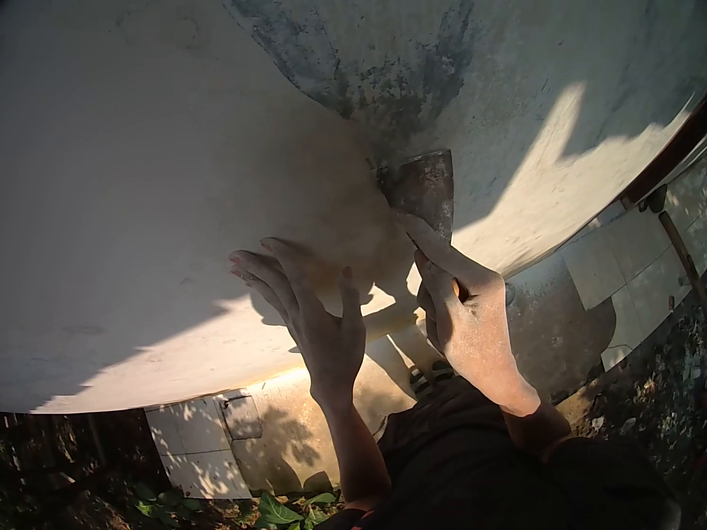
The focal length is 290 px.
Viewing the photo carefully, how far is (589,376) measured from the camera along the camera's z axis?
1.136 metres

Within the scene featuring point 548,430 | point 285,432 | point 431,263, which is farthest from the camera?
point 285,432

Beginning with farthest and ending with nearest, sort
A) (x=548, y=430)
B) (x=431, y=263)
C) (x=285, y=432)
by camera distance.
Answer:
1. (x=285, y=432)
2. (x=548, y=430)
3. (x=431, y=263)

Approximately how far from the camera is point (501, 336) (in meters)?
0.188

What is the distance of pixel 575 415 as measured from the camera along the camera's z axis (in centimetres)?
143.6

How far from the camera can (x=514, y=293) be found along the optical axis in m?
1.377

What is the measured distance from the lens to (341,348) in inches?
10.54

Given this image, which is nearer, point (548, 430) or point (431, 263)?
point (431, 263)

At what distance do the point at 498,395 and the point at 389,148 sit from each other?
0.671 feet

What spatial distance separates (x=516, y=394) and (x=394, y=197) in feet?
0.624

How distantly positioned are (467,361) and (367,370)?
141.3cm

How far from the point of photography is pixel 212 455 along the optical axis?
1571 millimetres

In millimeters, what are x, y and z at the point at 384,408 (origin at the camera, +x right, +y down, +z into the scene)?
(166, 772, 1437)

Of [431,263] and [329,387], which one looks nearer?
[431,263]

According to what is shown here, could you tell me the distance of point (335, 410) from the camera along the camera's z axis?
0.914 ft

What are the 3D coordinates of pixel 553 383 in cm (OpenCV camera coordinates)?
(110.4, 64.6, 122.8)

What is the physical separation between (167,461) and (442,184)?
2.795m

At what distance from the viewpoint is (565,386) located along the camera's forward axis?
46.58 inches

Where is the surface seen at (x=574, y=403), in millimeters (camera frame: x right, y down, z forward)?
(1586, 983, 1461)

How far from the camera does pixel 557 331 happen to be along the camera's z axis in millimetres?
1296

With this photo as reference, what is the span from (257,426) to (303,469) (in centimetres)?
40.6

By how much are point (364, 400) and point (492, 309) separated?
147.7cm
